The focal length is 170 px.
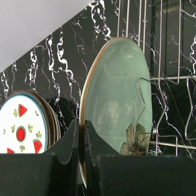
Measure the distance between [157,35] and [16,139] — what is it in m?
0.41

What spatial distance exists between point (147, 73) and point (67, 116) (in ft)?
0.77

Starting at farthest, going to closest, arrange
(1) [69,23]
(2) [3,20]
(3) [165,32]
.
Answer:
(1) [69,23]
(2) [3,20]
(3) [165,32]

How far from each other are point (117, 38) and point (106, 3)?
28.6 centimetres

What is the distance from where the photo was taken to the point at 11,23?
41.9cm

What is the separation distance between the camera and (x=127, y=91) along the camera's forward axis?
22.7 cm

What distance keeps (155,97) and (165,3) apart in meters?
0.18

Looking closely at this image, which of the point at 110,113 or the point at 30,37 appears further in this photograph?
the point at 30,37

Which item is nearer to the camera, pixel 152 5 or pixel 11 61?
pixel 152 5

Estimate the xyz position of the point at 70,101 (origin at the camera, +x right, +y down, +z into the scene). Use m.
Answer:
(-0.069, 0.008, 0.423)

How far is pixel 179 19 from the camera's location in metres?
0.33

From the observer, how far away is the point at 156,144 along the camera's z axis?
0.31 meters

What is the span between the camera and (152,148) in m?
0.31

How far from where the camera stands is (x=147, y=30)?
0.35m

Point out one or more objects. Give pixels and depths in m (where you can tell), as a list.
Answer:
- brown flower (136,142): 0.261 m
- silver wire dish rack (191,78)

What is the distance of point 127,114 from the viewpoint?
0.24m

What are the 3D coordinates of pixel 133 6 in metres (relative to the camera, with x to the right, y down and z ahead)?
(0.075, -0.195, 0.374)

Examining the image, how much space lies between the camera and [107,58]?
17.3 centimetres
